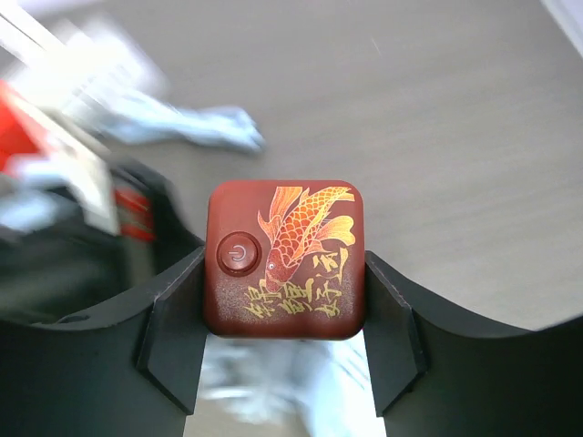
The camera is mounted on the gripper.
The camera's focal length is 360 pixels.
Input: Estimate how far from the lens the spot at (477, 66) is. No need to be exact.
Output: 35 centimetres from the camera.
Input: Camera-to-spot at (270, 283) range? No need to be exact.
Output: About 12 centimetres from the camera.
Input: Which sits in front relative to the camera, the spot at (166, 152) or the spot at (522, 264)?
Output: The spot at (522, 264), I think.
